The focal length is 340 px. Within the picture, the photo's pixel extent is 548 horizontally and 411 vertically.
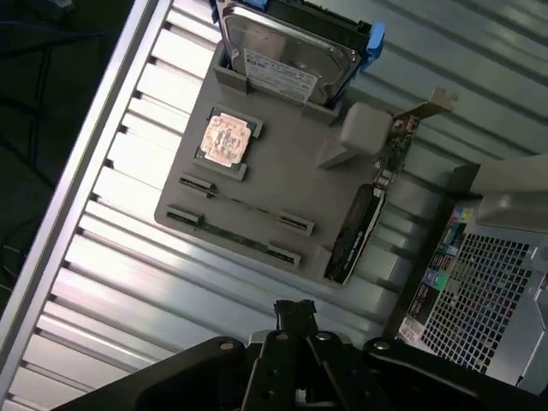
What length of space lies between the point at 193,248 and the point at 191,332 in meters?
0.091

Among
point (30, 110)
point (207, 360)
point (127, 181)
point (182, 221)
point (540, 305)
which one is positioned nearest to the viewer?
point (207, 360)

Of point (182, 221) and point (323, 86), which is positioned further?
point (182, 221)

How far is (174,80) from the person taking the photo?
0.353m

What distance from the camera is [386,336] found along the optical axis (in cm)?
35.6

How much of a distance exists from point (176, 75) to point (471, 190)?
31.4cm

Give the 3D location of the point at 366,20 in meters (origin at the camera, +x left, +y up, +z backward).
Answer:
(-0.100, 0.203, -0.358)

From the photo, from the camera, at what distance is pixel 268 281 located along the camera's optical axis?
0.364m

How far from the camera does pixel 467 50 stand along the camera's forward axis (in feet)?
1.190

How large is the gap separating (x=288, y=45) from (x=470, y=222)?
0.768 feet

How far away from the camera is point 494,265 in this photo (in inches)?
10.42

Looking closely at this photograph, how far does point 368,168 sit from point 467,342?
0.596ft

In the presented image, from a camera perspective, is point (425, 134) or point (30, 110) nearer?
point (425, 134)

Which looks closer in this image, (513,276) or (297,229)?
(513,276)

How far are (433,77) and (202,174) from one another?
270 mm

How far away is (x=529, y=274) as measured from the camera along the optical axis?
0.232 metres

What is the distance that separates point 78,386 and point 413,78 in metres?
0.498

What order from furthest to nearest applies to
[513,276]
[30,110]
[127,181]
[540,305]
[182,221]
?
[30,110]
[127,181]
[182,221]
[513,276]
[540,305]

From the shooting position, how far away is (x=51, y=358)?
1.187 feet

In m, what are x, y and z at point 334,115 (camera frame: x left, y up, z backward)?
(-0.057, 0.088, -0.315)

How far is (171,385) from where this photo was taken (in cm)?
8.4

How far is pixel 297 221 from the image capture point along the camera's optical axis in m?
0.337

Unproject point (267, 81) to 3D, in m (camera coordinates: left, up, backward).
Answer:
(0.005, 0.116, -0.305)
